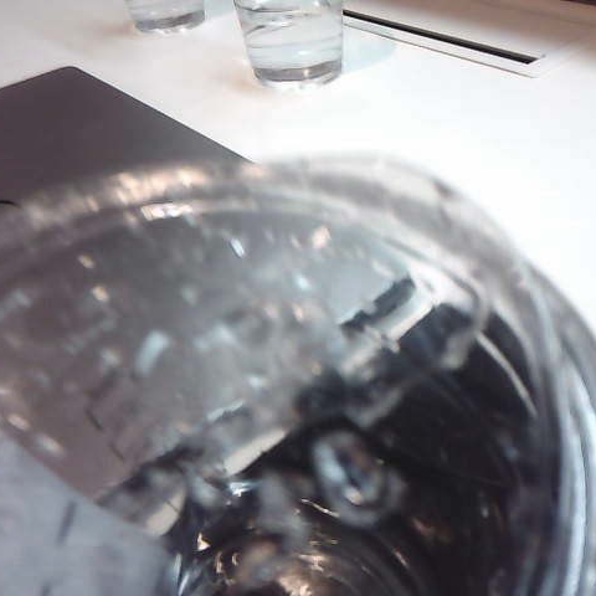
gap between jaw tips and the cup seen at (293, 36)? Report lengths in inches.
13.3

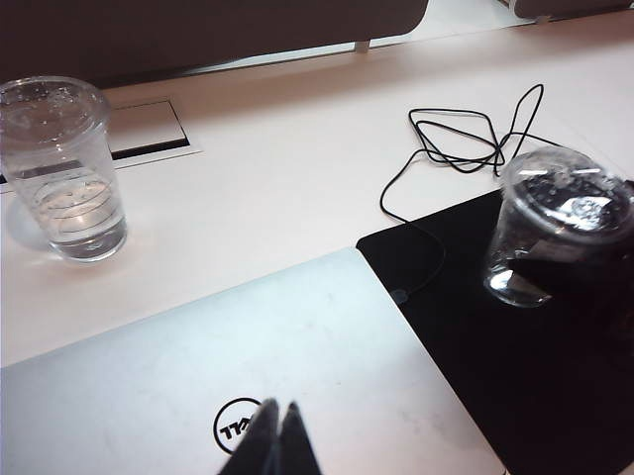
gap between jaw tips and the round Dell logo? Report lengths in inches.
10.4

